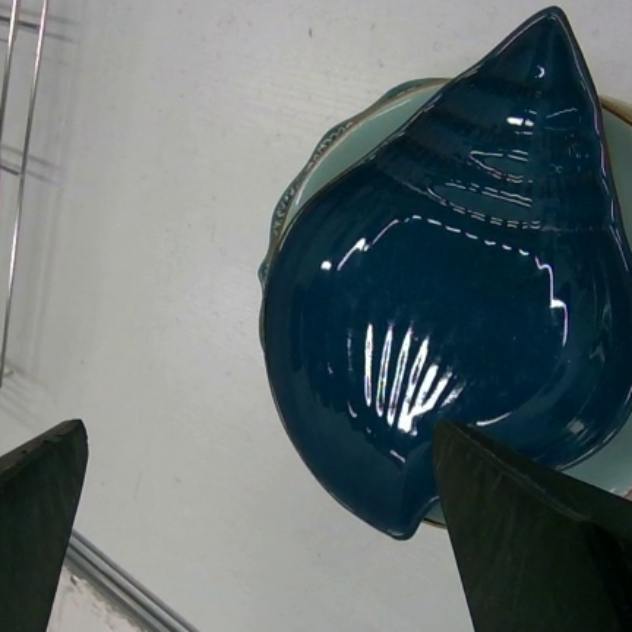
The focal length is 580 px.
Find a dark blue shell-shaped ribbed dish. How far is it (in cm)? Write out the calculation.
Pixel: (452, 281)
Edge pixels: (266, 365), (620, 210)
Size in the image = sqrt((620 - 266)^2 + (365 - 210)^2) = 386 px
Real size: about 16.3 cm
Depth = focal length * real size / size in the image = 580 * 16.3 / 386 = 24.5 cm
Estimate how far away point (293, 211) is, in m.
0.289
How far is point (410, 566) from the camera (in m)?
0.354
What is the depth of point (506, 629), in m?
0.104
